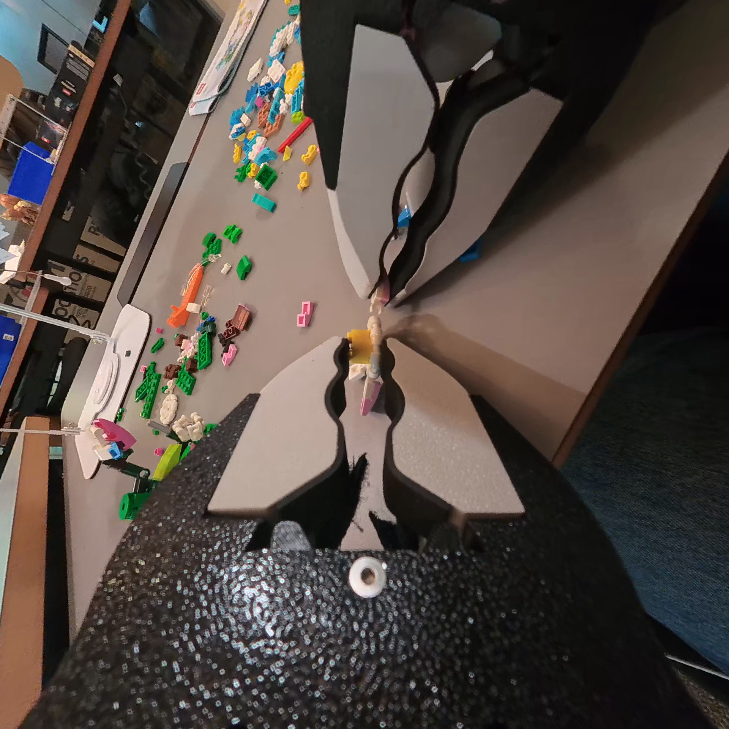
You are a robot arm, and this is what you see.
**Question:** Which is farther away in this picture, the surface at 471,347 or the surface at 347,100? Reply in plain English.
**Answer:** The more distant is the surface at 471,347.

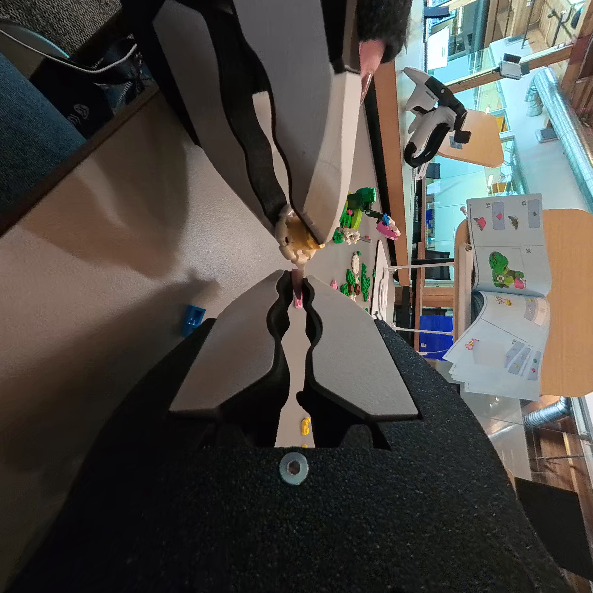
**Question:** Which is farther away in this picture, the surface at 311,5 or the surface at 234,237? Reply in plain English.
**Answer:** The more distant is the surface at 234,237.

